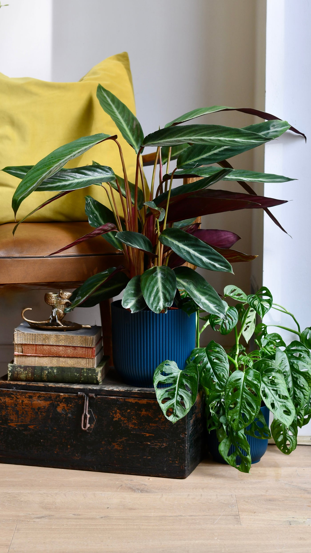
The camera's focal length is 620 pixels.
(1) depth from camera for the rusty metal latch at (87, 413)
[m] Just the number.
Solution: 1.311
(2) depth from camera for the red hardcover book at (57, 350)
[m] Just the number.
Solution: 1.358
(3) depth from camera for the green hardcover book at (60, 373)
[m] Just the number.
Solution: 1.356
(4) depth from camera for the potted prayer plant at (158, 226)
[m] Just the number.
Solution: 1.268
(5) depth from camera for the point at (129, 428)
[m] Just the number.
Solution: 1.304
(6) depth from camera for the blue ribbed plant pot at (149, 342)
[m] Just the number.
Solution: 1.300
